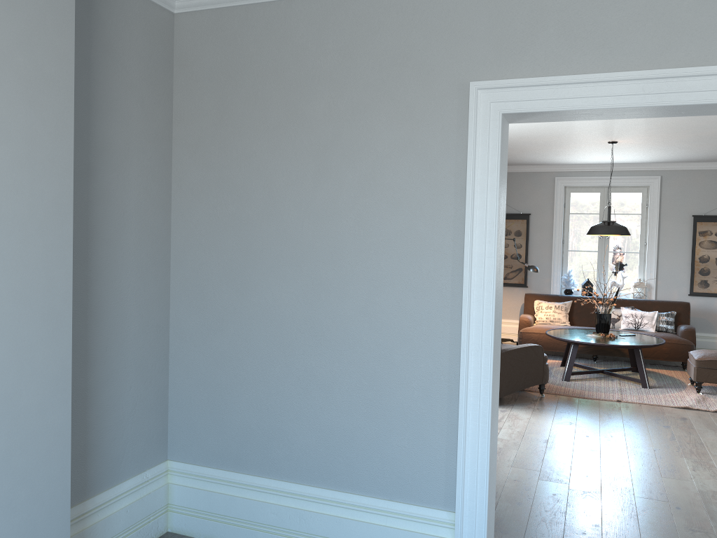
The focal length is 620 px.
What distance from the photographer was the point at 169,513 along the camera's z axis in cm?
320

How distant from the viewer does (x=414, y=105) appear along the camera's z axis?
107 inches

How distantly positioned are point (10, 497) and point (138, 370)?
997mm

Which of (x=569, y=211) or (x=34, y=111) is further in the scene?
(x=569, y=211)

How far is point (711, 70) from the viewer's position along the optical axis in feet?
7.46

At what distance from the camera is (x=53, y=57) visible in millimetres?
2137

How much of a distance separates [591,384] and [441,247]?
4891mm

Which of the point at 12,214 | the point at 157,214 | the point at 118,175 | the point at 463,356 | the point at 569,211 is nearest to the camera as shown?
the point at 12,214

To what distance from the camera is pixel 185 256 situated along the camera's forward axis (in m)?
3.17

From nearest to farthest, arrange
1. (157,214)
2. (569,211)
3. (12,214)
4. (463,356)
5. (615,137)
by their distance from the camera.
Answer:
(12,214)
(463,356)
(157,214)
(615,137)
(569,211)

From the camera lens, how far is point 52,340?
218cm

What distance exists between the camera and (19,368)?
206cm

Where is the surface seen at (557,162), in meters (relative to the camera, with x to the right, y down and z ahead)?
(2.91, -1.49, 9.08)

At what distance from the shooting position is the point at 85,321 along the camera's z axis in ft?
8.81

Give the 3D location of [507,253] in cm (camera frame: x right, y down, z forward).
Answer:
(231, -17, 964)

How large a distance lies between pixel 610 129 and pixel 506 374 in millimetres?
2764

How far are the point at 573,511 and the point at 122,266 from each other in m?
2.82

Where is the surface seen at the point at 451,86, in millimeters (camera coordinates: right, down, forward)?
(398, -764, 2661)

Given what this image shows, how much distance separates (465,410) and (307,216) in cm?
113

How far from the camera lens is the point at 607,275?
920 centimetres

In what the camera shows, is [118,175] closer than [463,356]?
No

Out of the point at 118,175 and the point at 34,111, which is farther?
the point at 118,175

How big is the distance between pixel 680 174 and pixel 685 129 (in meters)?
2.81
